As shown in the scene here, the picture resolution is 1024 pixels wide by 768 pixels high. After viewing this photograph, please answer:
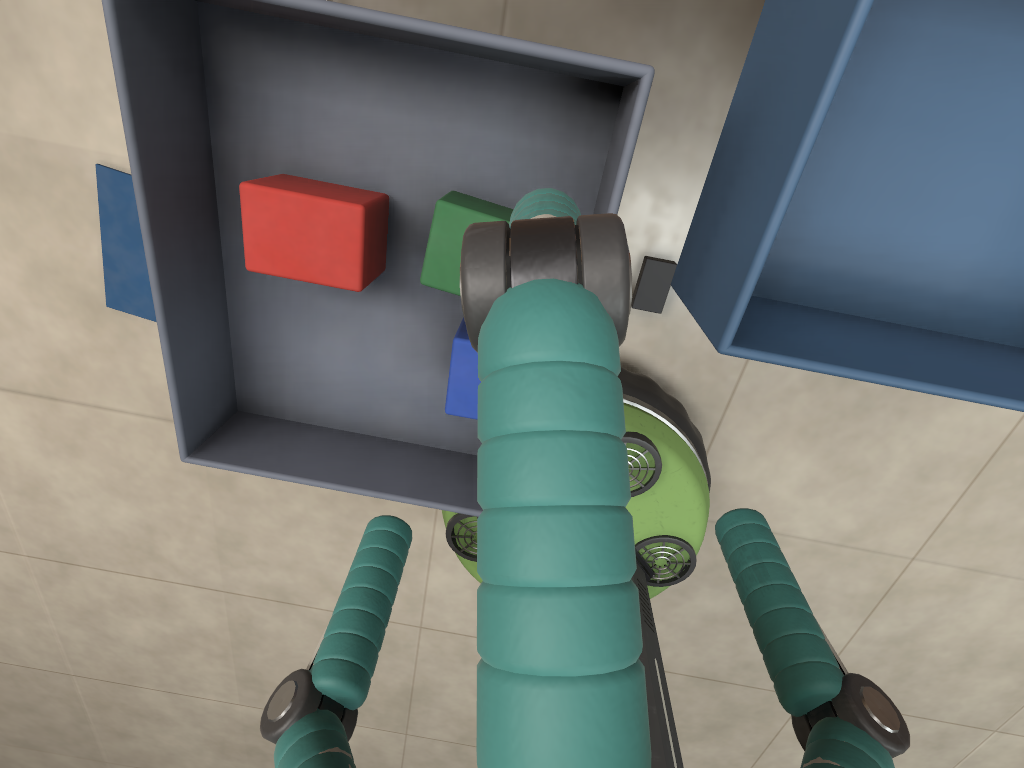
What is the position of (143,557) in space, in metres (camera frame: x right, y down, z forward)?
(-1.074, 0.506, 1.471)

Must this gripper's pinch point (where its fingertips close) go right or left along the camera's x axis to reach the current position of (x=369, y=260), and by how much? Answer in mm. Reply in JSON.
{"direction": "left", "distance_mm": 72}

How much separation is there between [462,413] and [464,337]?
37 millimetres

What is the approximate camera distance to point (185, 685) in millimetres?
1765

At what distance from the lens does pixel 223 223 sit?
0.239 metres

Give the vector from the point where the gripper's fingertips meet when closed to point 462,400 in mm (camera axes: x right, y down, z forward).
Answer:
(-34, -9, 102)

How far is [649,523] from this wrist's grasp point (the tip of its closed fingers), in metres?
0.903

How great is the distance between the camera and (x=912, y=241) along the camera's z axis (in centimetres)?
22.1

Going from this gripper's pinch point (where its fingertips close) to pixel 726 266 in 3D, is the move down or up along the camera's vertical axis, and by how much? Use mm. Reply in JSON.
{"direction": "up", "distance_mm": 58}

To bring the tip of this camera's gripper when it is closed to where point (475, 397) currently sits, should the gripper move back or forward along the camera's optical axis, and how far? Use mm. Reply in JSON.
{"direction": "forward", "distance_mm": 101}

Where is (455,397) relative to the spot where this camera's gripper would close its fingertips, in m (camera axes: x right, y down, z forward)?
(-0.037, -0.010, 0.101)

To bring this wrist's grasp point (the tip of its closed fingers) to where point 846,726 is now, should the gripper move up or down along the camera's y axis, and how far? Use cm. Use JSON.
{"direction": "down", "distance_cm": 4.8}

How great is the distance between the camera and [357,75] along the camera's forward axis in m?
0.207

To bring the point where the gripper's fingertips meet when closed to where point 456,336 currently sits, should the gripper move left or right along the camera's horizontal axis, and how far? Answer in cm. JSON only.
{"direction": "left", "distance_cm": 3.6}

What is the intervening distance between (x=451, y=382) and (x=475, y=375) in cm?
1.2

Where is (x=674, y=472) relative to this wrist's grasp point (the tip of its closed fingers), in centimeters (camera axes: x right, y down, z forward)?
(28.1, 14.3, 77.7)

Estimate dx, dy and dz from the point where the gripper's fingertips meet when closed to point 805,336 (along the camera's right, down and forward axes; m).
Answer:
(0.101, -0.035, 0.063)

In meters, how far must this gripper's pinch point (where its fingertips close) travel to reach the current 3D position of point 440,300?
0.139

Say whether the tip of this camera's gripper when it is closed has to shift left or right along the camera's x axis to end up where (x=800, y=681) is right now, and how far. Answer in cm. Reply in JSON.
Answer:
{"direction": "right", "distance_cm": 4.7}

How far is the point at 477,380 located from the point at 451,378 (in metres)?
0.012
